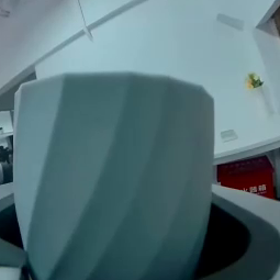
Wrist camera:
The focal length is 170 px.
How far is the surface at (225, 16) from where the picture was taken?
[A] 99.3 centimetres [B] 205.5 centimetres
[A]
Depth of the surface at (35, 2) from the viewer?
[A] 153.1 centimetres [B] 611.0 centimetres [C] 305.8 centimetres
[A]
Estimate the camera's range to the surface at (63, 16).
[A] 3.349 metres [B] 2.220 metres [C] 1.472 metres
[C]
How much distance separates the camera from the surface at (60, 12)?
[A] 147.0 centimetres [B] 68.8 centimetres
[A]
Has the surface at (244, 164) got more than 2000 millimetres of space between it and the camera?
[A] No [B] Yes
[A]
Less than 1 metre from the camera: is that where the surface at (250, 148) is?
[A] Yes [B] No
[A]
